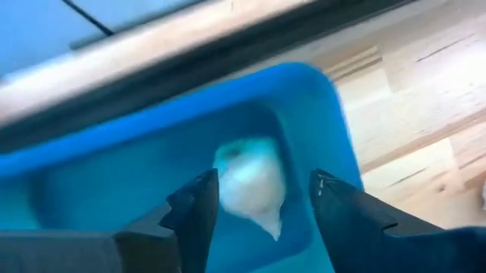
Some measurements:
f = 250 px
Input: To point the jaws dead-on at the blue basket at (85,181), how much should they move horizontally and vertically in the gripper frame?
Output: left 11 cm, down 2 cm
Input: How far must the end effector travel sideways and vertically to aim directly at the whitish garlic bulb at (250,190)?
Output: left 1 cm, down 2 cm
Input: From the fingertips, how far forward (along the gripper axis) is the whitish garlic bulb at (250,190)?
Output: 3 cm
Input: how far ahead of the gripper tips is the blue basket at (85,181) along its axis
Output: 3 cm
